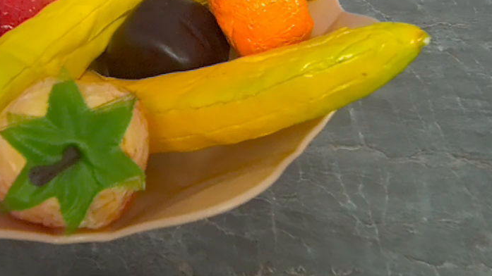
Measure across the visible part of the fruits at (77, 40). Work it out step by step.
True span ≈ 3.0 cm
Endpoints: (51, 4), (92, 61)
Span in pixels = √((92 - 51)² + (61 - 4)²) = 70 px
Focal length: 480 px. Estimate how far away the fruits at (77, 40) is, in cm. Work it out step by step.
Distance from the camera = focal length × true span / span in pixels = 480 × 3.0 / 70 = 20.6 cm
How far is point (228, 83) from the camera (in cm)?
17.8
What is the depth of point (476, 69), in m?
0.29
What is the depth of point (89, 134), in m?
0.14
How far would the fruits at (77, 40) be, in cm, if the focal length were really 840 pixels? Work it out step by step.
Distance from the camera = focal length × true span / span in pixels = 840 × 3.0 / 70 = 36.0 cm
